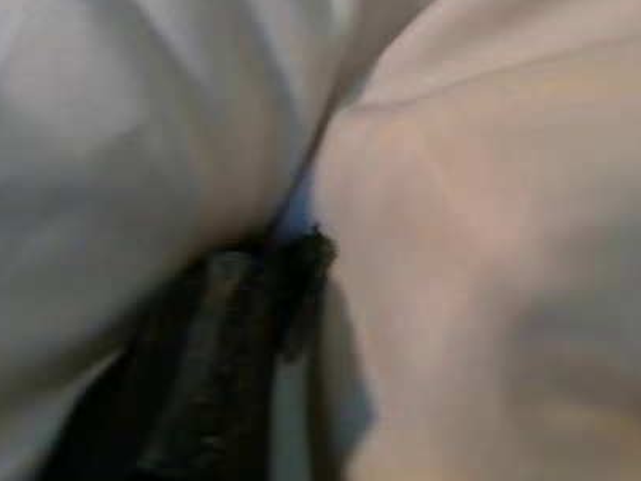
depth to the spot at pixel x=547, y=265: 3 inches
range to the spot at pixel x=229, y=21: 3 inches
camera range to the spot at pixel x=220, y=327: 3 inches
the spot at pixel x=384, y=39 z-depth: 3 inches
the spot at pixel x=322, y=402 depth (from camera): 3 inches
camera range to the spot at pixel x=50, y=426: 3 inches
